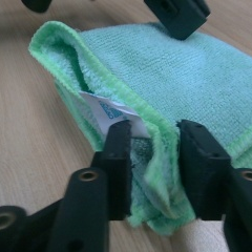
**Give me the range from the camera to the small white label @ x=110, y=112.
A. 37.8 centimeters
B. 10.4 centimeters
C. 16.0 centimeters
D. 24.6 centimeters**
B.

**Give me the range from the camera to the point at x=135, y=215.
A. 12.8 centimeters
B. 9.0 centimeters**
B.

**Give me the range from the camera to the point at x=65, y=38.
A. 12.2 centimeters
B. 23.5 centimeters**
A.

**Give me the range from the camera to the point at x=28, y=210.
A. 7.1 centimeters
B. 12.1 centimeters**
B.

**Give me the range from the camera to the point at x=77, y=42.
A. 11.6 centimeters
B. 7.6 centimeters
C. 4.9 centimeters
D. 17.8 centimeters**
A.

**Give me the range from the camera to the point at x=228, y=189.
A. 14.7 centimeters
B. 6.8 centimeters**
B.

